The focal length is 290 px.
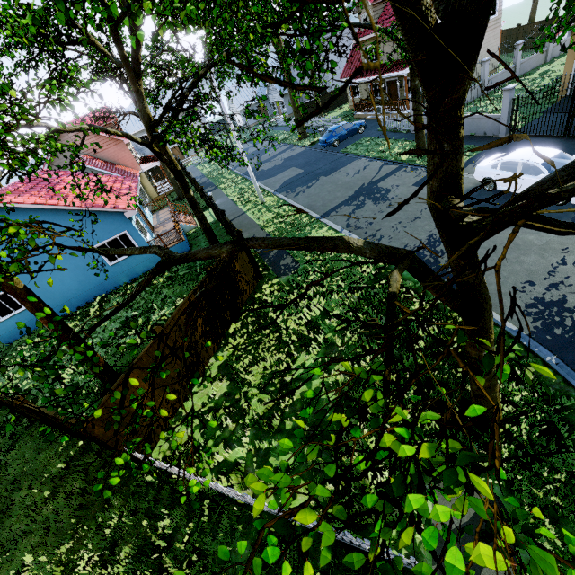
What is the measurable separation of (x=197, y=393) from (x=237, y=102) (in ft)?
175

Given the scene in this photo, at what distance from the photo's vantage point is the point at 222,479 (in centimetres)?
693

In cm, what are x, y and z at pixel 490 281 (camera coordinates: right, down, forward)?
(652, -19, 925)

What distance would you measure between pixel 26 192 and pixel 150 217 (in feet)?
28.9

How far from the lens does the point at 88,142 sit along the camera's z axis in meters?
28.0

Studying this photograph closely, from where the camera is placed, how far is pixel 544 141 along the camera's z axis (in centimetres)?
1440

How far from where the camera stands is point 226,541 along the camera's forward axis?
613cm

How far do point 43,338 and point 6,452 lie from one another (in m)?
9.98

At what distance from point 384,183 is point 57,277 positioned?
19.7 meters

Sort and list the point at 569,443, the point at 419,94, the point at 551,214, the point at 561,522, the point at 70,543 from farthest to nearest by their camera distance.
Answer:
the point at 419,94 > the point at 551,214 > the point at 70,543 > the point at 569,443 > the point at 561,522

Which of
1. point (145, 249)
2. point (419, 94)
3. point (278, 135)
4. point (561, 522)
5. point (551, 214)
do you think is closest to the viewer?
point (145, 249)

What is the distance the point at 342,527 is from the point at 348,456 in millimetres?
1317

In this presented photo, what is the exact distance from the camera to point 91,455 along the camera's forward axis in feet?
28.8

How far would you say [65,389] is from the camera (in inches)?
138

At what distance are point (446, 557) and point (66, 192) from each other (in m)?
21.3

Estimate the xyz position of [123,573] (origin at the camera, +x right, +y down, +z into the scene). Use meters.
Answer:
(-3.55, 6.20, 6.23)

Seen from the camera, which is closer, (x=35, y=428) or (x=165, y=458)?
(x=165, y=458)

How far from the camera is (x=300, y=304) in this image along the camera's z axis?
1116cm

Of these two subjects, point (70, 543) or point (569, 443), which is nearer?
point (569, 443)

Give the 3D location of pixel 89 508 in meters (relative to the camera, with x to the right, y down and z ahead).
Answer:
(-5.13, 5.74, 7.45)

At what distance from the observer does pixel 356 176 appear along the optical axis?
762 inches

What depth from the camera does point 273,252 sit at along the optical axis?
593 inches
